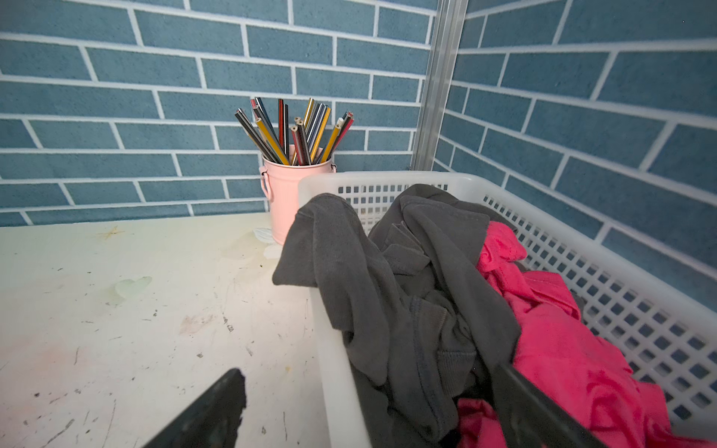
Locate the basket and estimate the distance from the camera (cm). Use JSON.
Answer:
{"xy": [334, 387], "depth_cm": 12.0}

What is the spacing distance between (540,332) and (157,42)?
51.3 cm

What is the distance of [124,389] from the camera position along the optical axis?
0.661ft

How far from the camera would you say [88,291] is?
10.90 inches

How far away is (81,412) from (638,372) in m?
0.420

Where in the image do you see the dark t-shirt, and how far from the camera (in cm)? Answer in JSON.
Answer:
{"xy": [387, 291], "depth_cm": 16.2}

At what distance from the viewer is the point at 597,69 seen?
0.238m

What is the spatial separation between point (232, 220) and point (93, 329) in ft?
0.674

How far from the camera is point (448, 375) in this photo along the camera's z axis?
15.8 centimetres

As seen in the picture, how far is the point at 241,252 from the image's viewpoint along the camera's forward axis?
13.76 inches

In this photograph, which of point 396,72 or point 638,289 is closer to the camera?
point 638,289

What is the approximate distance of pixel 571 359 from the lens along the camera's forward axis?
14.3 cm

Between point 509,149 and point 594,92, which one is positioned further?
point 509,149

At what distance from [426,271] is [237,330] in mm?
194

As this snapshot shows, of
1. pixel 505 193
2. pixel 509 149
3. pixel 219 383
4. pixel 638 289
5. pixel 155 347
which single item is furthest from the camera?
pixel 509 149

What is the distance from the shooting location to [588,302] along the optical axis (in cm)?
22.0

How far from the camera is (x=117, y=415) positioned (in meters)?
0.187

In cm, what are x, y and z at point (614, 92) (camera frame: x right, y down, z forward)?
(22.6, -11.9, 22.7)

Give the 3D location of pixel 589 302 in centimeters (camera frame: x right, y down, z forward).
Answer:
(19.7, 5.7, 22.0)
